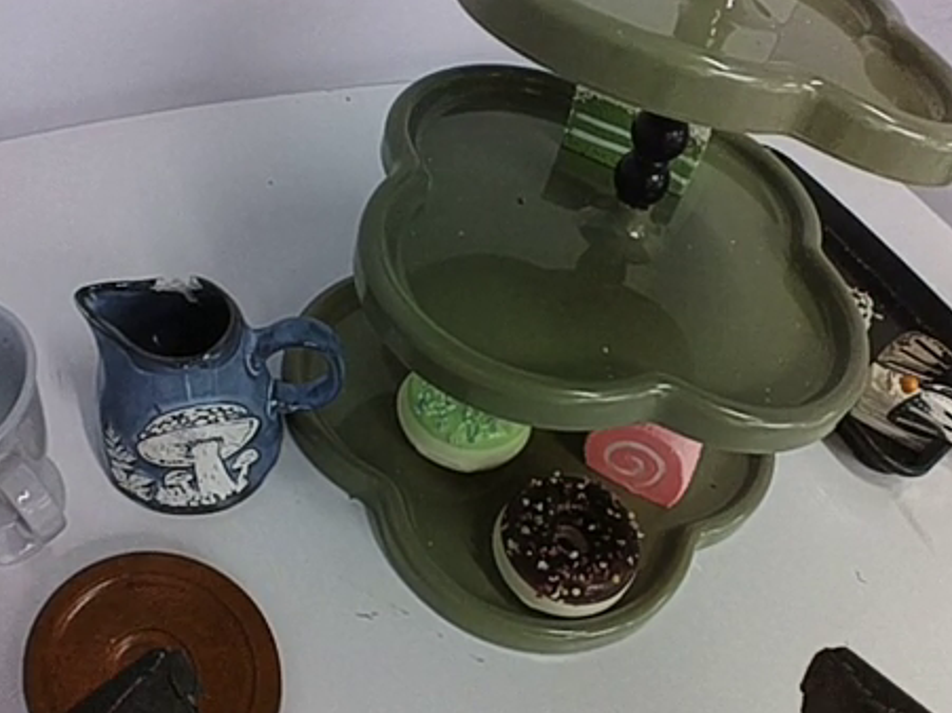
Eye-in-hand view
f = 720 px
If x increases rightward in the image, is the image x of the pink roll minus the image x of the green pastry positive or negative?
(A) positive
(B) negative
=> A
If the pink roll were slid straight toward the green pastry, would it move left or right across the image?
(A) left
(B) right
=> A
